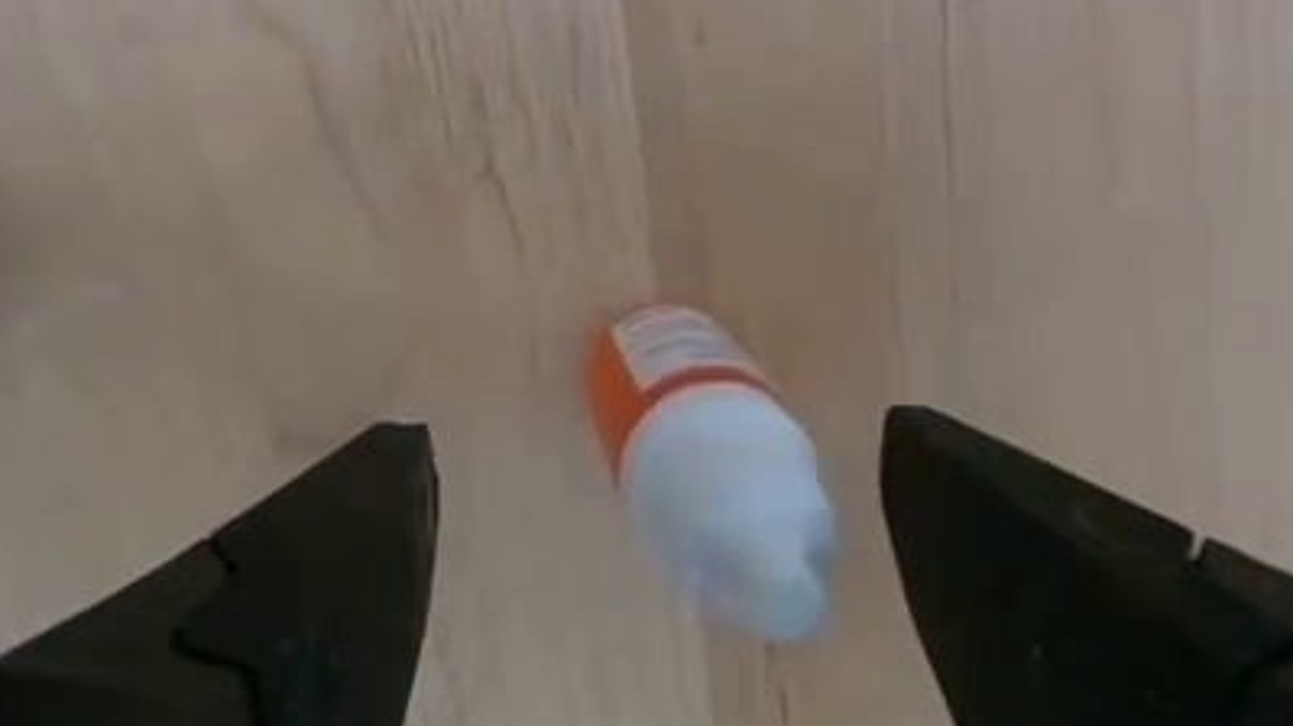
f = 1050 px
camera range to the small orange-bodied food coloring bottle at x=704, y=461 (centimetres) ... 8
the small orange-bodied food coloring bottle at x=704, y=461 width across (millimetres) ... 16
